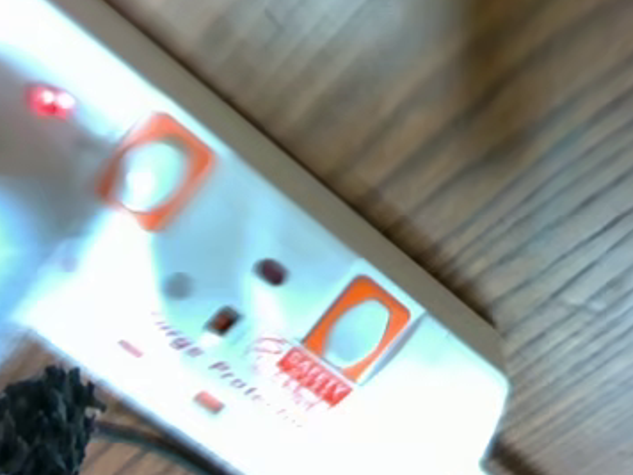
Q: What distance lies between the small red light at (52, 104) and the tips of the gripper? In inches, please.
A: approximately 3.3in
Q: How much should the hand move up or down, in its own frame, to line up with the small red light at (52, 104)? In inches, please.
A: 1.6in up
